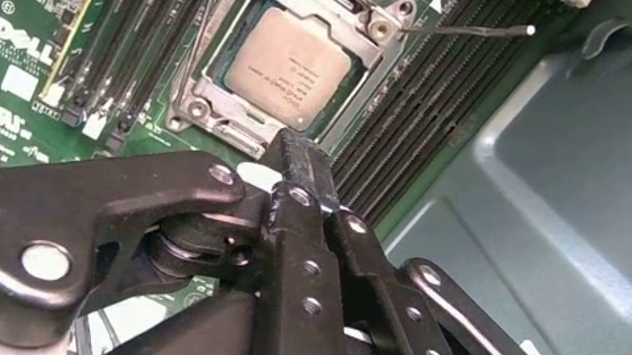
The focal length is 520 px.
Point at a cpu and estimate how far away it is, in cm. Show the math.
Location: (293, 74)
Edges: (246, 38), (334, 93)
Size in the image = sqrt((334 - 246)^2 + (93 - 38)^2) = 104 px
Real size: about 4.5 cm
Distance = focal length * real size / size in the image = 520 * 4.5 / 104 = 22.5 cm
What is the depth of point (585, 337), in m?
0.15
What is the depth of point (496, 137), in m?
0.24
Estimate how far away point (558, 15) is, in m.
0.22
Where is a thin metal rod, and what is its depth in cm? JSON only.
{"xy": [484, 31], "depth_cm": 17.0}
